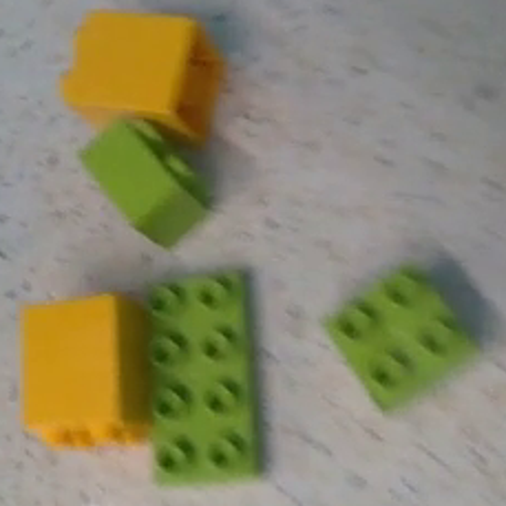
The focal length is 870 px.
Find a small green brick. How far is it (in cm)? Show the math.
Pixel: (146, 180)
Edge pixels: (101, 130), (192, 227)
Size in pixels = √((192 − 101)² + (227 − 130)²) = 133 px
Actual size ≈ 4.1 cm
Distance from the camera = focal length × actual size ÷ size in pixels = 870 × 4.1 ÷ 133 = 26.8 cm
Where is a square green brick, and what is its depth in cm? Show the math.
Pixel: (401, 336)
Edge pixels: (370, 290), (435, 385)
Size in pixels = √((435 − 370)² + (385 − 290)²) = 115 px
Actual size ≈ 3.2 cm
Distance from the camera = focal length × actual size ÷ size in pixels = 870 × 3.2 ÷ 115 = 24.2 cm
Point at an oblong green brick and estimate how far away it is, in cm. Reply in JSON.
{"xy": [204, 376], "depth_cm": 26.3}
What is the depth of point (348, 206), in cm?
27.1
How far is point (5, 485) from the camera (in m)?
0.285
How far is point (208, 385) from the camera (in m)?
0.262
